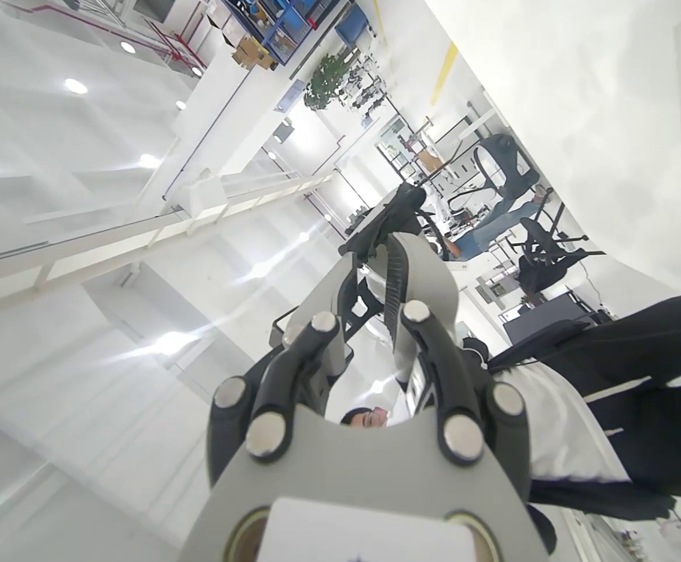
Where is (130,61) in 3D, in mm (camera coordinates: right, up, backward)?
(-4172, 4423, -5164)

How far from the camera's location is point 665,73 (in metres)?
0.121

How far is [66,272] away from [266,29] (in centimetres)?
504.2

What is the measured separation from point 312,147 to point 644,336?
26.121ft

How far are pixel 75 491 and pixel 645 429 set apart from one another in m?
6.463

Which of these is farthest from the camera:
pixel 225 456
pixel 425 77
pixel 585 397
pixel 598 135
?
pixel 425 77

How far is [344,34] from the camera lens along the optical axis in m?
4.032

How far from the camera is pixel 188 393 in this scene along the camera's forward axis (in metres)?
5.632

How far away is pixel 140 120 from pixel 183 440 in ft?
19.907

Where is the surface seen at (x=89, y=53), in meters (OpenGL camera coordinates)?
(-4.525, 4.165, -4.728)

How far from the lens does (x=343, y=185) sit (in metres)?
7.457

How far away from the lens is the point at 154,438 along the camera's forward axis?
5.175 meters

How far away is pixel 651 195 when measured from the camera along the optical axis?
7.84 inches

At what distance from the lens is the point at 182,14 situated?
5006 mm

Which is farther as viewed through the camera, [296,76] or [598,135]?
[296,76]

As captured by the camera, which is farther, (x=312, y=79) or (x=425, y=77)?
(x=312, y=79)

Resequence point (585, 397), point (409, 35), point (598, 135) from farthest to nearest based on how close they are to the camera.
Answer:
point (409, 35) → point (585, 397) → point (598, 135)

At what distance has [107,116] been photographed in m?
4.832

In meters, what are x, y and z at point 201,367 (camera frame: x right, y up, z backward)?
(-2.754, -1.674, -5.808)

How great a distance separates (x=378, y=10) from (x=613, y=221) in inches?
184.16

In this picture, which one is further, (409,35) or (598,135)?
(409,35)

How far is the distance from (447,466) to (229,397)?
56 mm

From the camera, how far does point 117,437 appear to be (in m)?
4.899
